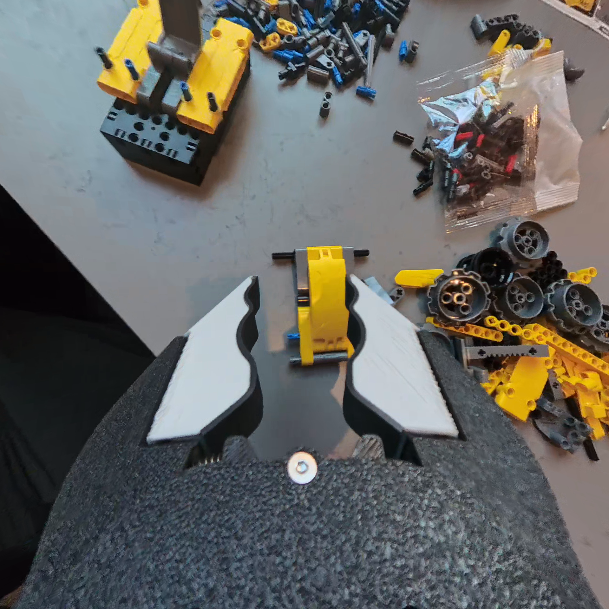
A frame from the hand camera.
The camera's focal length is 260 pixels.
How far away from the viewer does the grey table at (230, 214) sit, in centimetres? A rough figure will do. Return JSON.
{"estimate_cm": 18}

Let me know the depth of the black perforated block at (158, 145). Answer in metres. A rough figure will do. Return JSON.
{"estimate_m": 0.16}

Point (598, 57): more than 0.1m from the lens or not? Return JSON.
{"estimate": true}

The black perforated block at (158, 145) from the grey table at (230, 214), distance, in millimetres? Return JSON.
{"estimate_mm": 57}

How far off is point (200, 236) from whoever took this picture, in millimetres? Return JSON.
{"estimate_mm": 178}

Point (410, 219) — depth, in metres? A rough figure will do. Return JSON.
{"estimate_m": 0.20}

